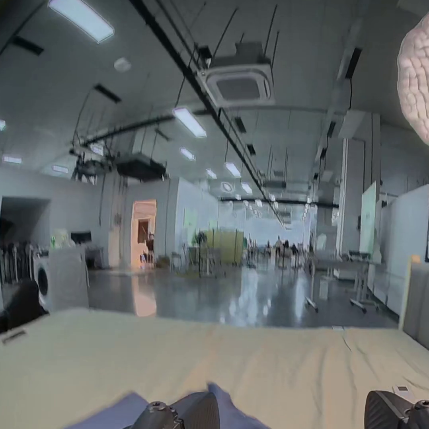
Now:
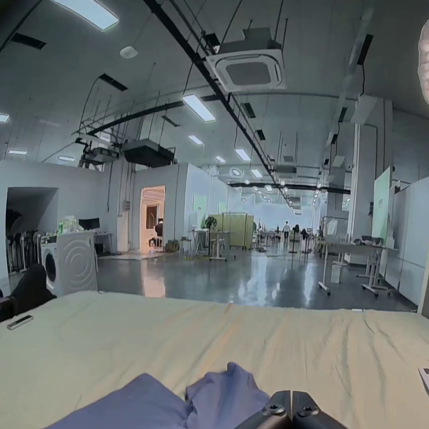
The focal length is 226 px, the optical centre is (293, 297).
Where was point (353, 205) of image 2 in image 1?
[341, 219]
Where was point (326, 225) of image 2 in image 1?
[316, 240]
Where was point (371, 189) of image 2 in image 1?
[359, 204]
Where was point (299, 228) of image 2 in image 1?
[289, 243]
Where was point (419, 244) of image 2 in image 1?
[405, 258]
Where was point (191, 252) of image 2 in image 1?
[182, 269]
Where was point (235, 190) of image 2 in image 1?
[226, 205]
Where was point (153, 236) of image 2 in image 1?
[144, 251]
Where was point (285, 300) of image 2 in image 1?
[276, 317]
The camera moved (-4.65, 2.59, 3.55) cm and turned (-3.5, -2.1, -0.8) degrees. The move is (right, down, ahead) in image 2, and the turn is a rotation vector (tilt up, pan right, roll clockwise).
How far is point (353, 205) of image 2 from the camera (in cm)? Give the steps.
Match in image 1: (341, 219)
Lens distortion: too large to triangulate
Depth by eye ~ 548.9 cm
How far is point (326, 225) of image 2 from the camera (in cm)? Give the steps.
Match in image 1: (316, 240)
Lens distortion: small
Corrected for the turn = (316, 240) rotated by (3.5, 2.1, 0.8) degrees = (326, 225)
Shift in x = 326 - 326 = 0 px, too small to triangulate
Depth by eye ~ 670.2 cm
